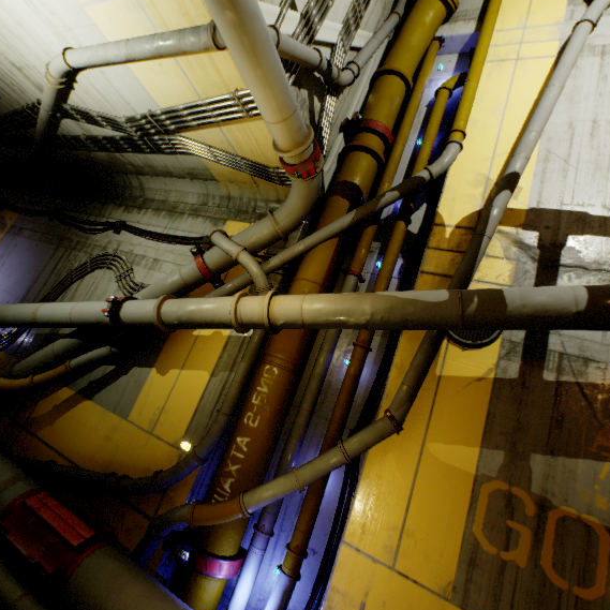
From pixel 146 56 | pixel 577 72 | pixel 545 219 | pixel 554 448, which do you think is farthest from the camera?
pixel 577 72

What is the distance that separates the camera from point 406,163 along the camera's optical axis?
7.15m

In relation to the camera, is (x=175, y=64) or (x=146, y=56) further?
(x=175, y=64)

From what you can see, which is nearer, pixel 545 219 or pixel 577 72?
pixel 545 219

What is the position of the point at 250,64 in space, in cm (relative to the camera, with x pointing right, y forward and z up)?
(-63, 380, 275)

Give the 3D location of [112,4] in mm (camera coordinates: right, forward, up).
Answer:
(-2546, 4327, 3963)

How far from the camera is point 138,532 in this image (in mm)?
5527

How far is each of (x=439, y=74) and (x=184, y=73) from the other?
6.00 meters

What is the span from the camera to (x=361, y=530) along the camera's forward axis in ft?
15.1

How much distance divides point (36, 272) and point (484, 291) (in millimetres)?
10683

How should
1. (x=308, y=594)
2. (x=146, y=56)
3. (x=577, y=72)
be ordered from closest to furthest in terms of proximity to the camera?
1. (x=146, y=56)
2. (x=308, y=594)
3. (x=577, y=72)

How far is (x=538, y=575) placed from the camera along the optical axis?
12.8ft

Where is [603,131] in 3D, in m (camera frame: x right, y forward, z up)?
(4.87, 5.57, 2.85)

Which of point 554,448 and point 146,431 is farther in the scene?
point 146,431

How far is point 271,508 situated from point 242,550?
0.89 meters

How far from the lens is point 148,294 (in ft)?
21.2

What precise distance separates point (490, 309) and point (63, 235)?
10.6 m

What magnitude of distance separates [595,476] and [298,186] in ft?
17.9

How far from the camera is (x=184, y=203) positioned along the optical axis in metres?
8.27

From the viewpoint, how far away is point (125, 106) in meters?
6.23

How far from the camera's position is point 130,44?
14.9 feet

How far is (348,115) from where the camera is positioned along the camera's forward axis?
722 cm

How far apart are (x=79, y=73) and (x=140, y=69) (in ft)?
5.07
